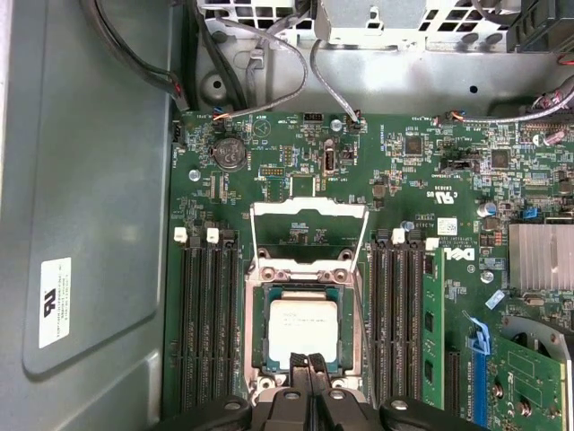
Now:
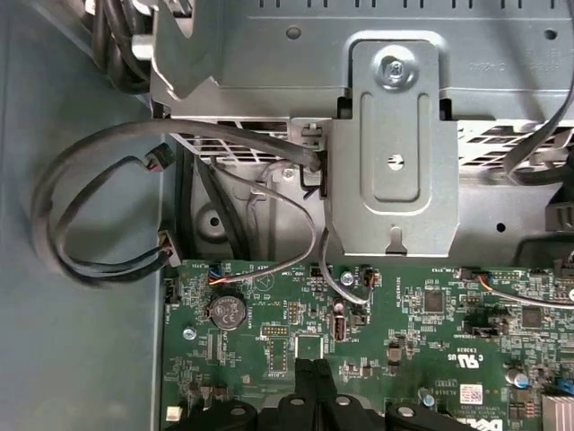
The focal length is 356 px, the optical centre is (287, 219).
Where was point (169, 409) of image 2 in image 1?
[176, 229]
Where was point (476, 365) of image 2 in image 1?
[451, 201]
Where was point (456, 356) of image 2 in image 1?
[433, 194]
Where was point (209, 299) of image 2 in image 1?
[212, 144]
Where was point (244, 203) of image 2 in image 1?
[243, 70]
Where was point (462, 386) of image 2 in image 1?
[439, 219]
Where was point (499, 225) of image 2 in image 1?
[472, 88]
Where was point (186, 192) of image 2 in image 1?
[192, 59]
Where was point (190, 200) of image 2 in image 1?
[195, 68]
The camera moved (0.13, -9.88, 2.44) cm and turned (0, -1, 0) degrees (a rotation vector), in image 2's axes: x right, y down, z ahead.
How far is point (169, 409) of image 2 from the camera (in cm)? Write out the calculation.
In image 1: (176, 229)
Lens distortion: small
Without the rotation = (176, 229) rotated by (0, 1, 0) degrees = (183, 229)
Parallax in y = 229 - 409 = -180 px
Pixels from centre = 229 - 219 = 10 px
Depth = (focal length · move down - pixels from centre · move ahead) / parallax = (356 · (-9.88) - 10 · 2.44) / (-180) = (-3517.28 - 24.4) / (-180) = -3541.68 / (-180) = 19.7 cm
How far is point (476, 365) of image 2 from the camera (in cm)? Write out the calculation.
In image 1: (451, 201)
Lens distortion: small
Without the rotation = (451, 201) rotated by (0, 1, 0) degrees = (459, 201)
Parallax in y = 201 - 365 = -164 px
Pixels from centre = 201 - 219 = -18 px
Depth = (focal length · move down - pixels from centre · move ahead) / parallax = (356 · (-9.88) - (-18) · 2.44) / (-164) = (-3517.28 - (-43.92)) / (-164) = -3473.36 / (-164) = 21.2 cm
